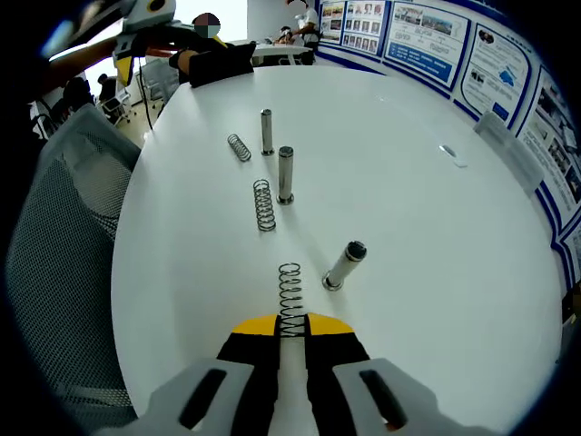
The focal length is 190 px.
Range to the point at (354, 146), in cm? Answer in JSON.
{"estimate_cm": 24.9}

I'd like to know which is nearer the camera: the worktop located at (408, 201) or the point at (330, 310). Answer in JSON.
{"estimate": "point at (330, 310)"}

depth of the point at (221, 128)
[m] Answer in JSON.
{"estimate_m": 0.268}

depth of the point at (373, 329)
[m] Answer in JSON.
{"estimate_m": 0.124}

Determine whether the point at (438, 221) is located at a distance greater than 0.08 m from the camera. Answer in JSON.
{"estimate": true}

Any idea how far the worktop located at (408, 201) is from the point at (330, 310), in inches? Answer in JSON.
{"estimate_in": 6.2}

